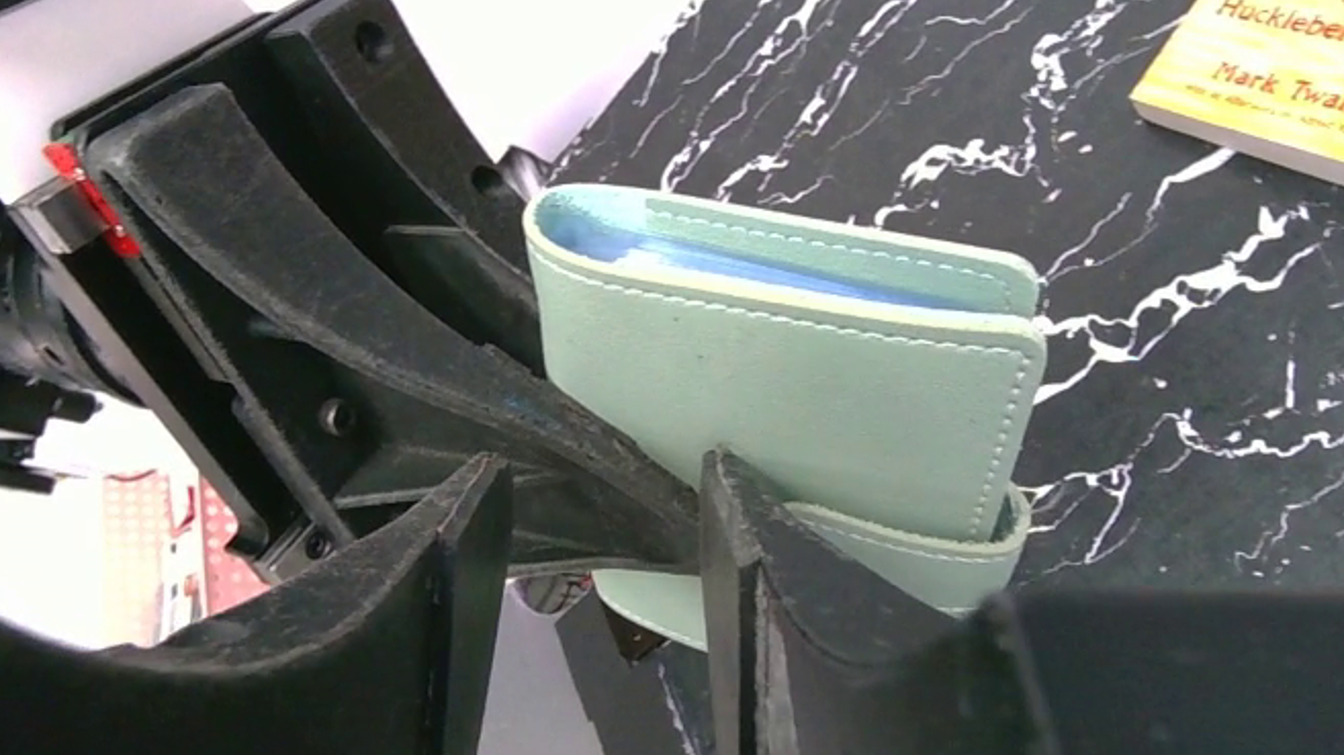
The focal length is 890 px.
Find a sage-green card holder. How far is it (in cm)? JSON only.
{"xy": [817, 344], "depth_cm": 12.0}
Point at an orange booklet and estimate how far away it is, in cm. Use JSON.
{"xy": [1336, 60], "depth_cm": 31.0}
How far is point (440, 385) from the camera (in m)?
0.145
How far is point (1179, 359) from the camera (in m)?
0.338
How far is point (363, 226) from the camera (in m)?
0.171
